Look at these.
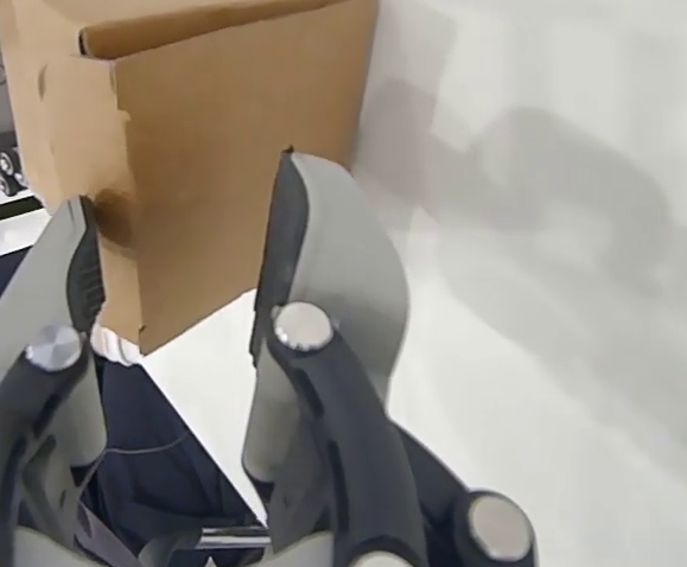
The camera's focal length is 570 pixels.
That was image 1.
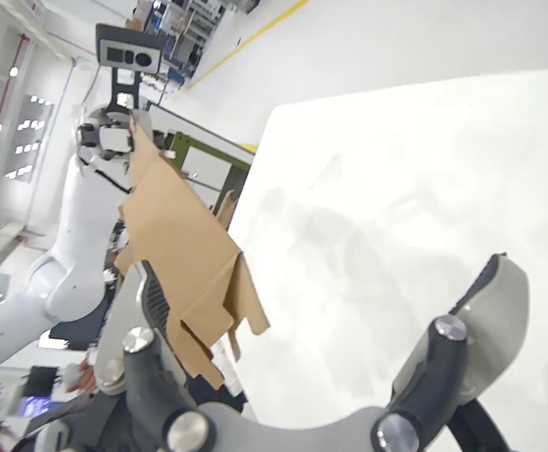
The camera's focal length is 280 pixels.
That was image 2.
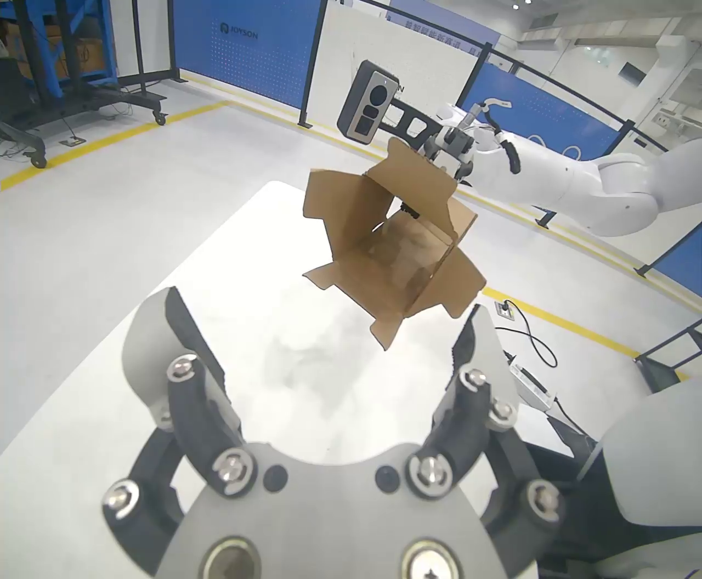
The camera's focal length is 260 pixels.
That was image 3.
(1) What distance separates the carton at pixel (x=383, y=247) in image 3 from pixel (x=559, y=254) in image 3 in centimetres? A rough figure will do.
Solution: 305 cm
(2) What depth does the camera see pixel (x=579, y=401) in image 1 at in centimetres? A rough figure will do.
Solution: 15 cm
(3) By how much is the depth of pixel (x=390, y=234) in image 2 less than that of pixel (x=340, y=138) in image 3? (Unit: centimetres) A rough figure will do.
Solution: 250 cm
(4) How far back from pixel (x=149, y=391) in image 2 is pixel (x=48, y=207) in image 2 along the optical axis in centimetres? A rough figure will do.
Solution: 535 cm
